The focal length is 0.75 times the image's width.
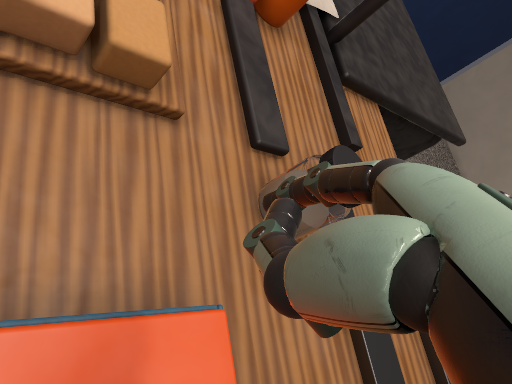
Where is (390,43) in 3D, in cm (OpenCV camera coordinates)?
(34.3, -37.9, 99.5)

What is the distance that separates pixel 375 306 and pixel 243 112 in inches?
17.64

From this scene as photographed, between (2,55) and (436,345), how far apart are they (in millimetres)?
348

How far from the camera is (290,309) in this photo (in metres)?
0.10

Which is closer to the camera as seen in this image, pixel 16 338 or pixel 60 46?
pixel 16 338

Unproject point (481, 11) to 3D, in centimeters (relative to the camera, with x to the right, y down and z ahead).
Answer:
(193.4, -154.8, 334.7)

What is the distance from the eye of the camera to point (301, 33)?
2.391ft

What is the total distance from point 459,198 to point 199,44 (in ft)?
1.57

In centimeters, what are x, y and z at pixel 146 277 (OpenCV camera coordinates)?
(-9.0, 7.0, 32.1)

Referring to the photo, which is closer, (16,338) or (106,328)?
(16,338)

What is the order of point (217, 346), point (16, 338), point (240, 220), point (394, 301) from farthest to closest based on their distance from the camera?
point (240, 220)
point (217, 346)
point (16, 338)
point (394, 301)

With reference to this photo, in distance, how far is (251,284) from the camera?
0.39m

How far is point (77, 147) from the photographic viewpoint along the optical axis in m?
0.33

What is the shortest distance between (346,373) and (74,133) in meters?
0.37

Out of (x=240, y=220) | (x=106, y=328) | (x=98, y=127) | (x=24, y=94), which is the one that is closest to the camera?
(x=106, y=328)

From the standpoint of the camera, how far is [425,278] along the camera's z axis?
7.1cm

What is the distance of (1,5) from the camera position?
0.28 meters

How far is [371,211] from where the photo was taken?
624 millimetres

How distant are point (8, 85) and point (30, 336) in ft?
0.68

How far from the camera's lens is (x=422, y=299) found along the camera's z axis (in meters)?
0.07

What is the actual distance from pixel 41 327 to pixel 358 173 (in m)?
0.19

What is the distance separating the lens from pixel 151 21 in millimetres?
357
